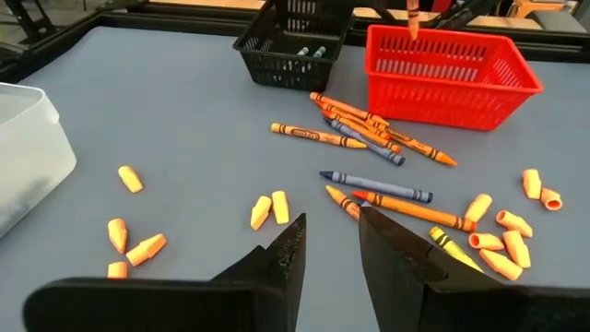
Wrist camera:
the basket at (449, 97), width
Roughly 0.149 m.

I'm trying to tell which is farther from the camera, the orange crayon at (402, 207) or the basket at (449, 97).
The basket.

